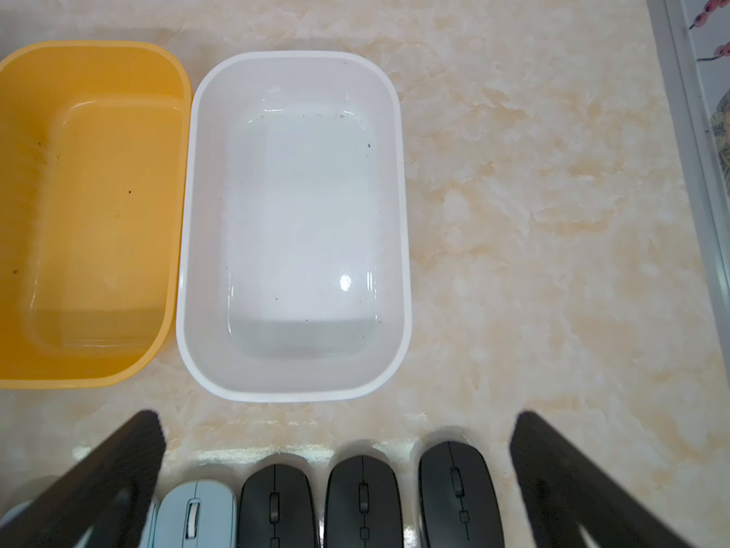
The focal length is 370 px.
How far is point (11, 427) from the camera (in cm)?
29.7
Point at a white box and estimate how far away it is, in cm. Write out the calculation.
Location: (189, 199)
Edges: (294, 51), (294, 402)
Apparent size = 402 − 51 = 351 px
Real size ≈ 24.7 cm
Distance from the camera = focal length × real size / apparent size = 370 × 24.7 / 351 = 26.0 cm
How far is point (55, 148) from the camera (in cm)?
33.9
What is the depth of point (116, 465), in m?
0.078
